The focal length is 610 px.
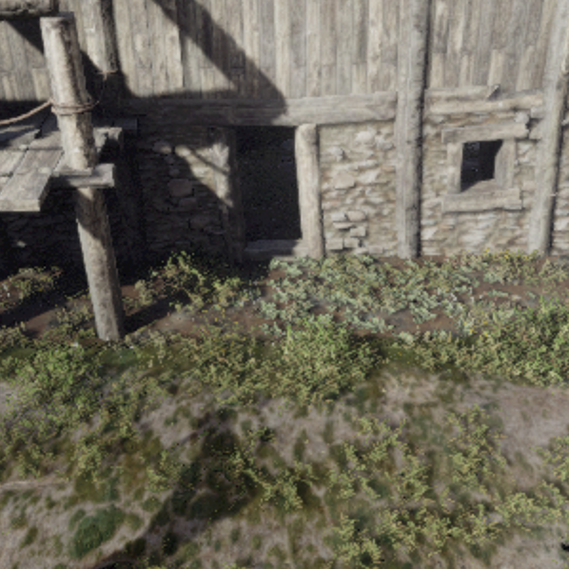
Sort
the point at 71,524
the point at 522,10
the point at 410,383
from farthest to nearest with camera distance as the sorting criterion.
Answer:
the point at 522,10 → the point at 410,383 → the point at 71,524

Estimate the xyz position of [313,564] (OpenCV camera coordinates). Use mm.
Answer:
(297, 2927, 6108)

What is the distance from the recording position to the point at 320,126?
10.4 m

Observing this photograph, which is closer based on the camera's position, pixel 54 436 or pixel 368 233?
pixel 54 436

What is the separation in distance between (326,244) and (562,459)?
223 inches

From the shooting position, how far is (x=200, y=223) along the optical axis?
36.2 feet

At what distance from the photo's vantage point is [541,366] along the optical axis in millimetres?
8396

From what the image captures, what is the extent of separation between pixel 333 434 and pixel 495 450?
202 cm

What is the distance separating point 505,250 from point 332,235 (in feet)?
10.9

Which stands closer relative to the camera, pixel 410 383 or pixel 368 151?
pixel 410 383

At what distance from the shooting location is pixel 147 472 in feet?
23.4

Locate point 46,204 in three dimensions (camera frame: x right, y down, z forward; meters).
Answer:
(-4.17, -1.36, 10.84)

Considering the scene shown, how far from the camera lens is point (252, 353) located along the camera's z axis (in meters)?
9.11

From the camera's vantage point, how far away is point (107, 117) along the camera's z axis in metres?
10.1

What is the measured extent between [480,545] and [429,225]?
6.42m

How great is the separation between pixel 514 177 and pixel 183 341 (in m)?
6.48

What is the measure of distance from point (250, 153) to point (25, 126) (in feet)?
27.2

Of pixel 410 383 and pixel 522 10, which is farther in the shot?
pixel 522 10

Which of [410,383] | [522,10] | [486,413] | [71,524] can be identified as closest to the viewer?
[71,524]

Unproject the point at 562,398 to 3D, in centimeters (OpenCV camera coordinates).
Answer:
(378, 158, 818)

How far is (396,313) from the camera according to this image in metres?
10.1

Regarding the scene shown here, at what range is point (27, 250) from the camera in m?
11.1

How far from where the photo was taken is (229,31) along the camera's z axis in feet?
31.9
